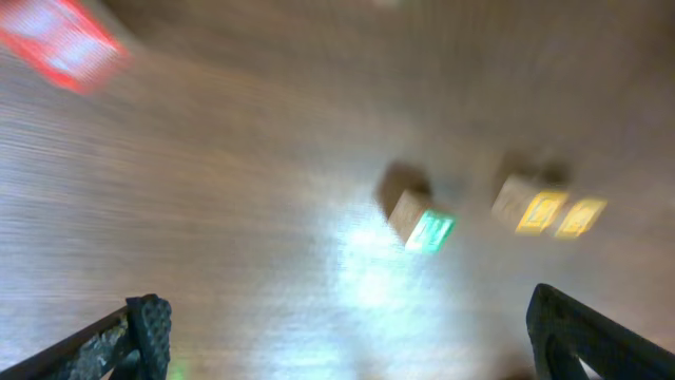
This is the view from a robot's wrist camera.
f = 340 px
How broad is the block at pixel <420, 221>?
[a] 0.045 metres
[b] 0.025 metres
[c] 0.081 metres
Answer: a
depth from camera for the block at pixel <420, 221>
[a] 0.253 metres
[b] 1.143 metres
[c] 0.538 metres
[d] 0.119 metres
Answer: a
